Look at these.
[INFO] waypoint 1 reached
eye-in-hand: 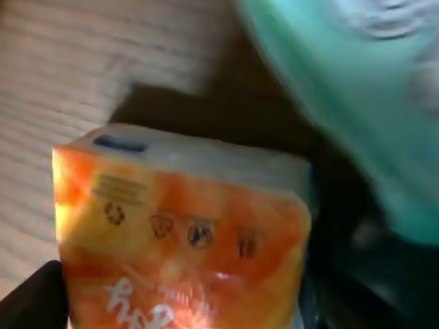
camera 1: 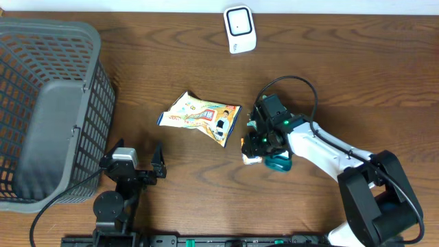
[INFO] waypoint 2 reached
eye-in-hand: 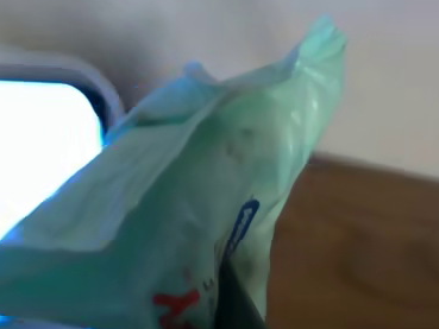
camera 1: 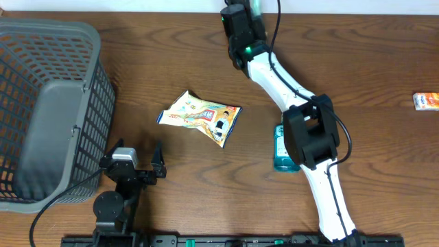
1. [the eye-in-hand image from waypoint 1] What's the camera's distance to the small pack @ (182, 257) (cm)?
7.3
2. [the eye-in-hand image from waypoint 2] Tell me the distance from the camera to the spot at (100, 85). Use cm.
14.3
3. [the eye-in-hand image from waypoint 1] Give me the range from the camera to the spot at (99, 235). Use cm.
7.6
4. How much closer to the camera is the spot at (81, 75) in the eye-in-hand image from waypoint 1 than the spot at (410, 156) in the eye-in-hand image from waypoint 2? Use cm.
24.4
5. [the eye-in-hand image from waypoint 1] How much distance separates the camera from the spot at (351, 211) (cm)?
9.2
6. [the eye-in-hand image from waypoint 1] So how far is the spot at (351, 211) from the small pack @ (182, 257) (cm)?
4.2
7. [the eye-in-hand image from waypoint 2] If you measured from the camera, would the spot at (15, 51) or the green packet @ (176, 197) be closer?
green packet @ (176, 197)
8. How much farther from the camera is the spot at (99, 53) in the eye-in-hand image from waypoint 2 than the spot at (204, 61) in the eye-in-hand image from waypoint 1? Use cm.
9.6
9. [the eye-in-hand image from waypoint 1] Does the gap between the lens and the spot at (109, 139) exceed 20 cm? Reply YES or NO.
NO
